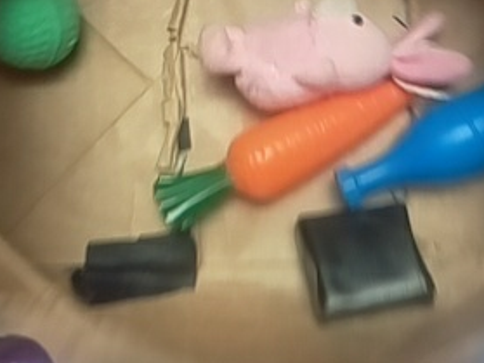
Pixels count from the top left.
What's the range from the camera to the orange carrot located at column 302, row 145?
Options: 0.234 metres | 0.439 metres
0.234 metres
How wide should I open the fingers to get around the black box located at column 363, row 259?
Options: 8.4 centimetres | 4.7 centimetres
4.7 centimetres
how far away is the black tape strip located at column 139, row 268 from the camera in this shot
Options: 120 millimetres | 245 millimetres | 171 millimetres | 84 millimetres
245 millimetres
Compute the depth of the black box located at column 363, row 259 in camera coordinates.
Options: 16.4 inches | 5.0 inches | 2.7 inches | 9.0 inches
9.0 inches
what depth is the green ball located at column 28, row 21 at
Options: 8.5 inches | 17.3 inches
8.5 inches
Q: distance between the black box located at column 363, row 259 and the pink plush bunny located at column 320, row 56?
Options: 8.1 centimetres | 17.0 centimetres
8.1 centimetres
